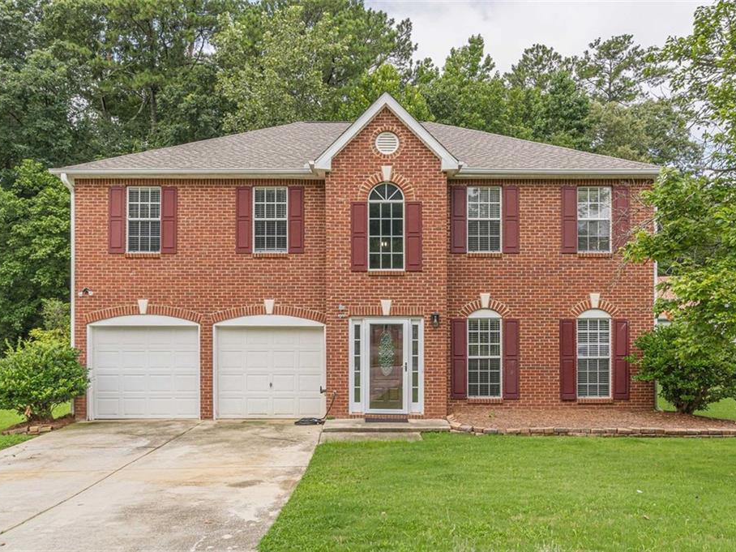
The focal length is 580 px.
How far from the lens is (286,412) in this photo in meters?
13.4

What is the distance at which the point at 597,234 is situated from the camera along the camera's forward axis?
13.7m

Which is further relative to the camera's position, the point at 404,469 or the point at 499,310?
the point at 499,310

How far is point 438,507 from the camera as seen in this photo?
6.77 meters

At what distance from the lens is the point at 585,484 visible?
25.5 feet

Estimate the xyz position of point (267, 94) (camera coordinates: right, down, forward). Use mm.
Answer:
(-4548, -8181, 26240)

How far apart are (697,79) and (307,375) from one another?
987 cm

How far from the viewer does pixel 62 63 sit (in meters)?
26.7

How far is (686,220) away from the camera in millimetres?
8354

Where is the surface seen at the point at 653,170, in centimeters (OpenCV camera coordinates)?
(650, -240, 1330)

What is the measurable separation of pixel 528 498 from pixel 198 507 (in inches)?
159

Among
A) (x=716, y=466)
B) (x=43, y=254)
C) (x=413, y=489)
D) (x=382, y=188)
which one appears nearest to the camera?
(x=413, y=489)

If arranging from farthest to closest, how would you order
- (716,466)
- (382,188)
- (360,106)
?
(360,106) > (382,188) > (716,466)

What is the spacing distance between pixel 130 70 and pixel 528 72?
25.1 meters

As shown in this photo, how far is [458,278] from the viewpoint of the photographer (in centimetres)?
1350

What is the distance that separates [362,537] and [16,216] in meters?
22.6

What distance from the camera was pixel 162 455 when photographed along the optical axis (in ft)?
32.5

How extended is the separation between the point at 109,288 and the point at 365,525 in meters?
9.48

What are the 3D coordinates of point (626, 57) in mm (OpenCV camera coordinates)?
(17172, -14460, 38753)

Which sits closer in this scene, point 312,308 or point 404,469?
point 404,469

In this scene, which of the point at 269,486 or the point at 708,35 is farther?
the point at 708,35

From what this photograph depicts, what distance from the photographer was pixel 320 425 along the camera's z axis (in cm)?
1226

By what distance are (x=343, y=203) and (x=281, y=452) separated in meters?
5.46
